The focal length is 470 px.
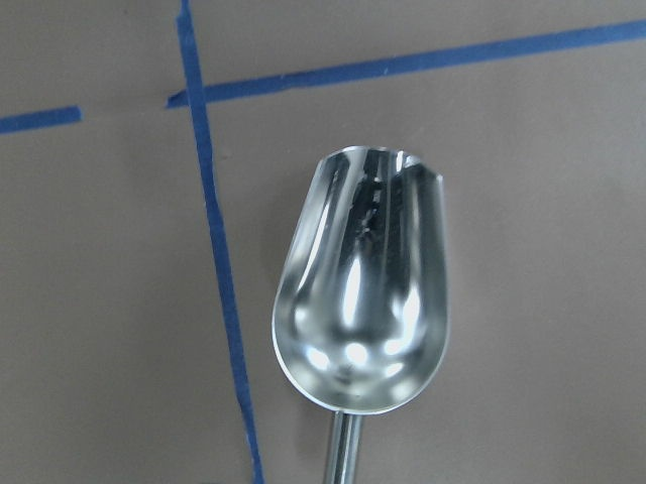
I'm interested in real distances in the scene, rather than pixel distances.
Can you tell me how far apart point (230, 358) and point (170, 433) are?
71mm

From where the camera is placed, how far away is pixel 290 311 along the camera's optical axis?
0.848ft

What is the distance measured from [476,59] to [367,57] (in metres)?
0.067

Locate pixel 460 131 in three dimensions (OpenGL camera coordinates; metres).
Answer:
(0.086, 0.068, -0.293)

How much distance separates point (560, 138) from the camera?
29.2cm

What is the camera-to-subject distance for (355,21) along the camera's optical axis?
28.6 centimetres

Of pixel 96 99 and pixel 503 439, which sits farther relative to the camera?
pixel 503 439

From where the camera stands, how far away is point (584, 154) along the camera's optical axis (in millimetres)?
293

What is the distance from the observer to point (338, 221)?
25.2cm

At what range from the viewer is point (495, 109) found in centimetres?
29.0

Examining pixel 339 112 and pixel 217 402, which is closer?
pixel 339 112

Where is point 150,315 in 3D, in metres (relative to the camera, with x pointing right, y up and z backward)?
(-0.118, -0.051, -0.317)

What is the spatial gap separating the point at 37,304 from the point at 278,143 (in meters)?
0.198

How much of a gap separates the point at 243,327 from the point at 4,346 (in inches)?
6.66

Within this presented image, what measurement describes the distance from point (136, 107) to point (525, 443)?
1.126 ft

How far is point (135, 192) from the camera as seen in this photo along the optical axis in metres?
0.306

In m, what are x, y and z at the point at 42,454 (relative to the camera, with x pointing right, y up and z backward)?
(-0.202, -0.154, -0.334)

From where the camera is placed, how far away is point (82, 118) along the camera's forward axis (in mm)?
300

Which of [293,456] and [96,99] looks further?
[293,456]

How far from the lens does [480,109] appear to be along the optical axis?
0.954 feet

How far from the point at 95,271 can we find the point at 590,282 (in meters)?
0.328
